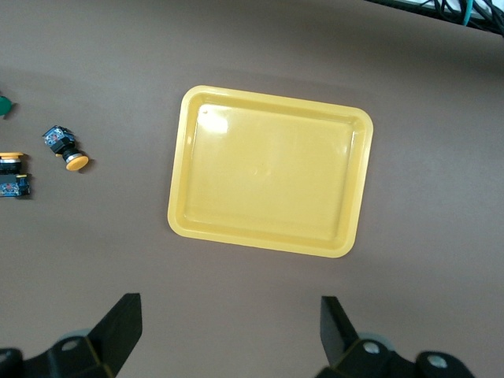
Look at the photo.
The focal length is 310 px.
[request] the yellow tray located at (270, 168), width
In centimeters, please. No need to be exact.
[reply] Best guess: 34cm.
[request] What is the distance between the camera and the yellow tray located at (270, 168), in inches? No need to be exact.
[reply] It's roughly 22in from the lens.
